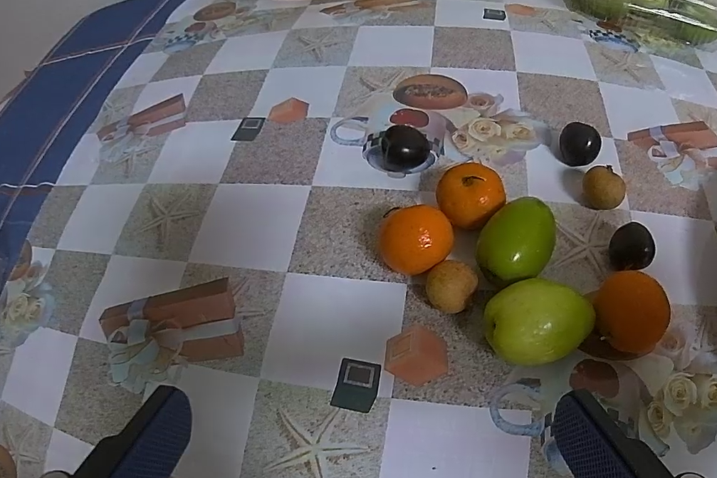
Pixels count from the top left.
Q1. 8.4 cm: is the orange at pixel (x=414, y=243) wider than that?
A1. No.

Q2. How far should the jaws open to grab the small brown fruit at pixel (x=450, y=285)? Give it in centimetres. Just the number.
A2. 2.3

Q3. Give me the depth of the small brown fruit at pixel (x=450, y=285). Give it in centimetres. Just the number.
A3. 20.0

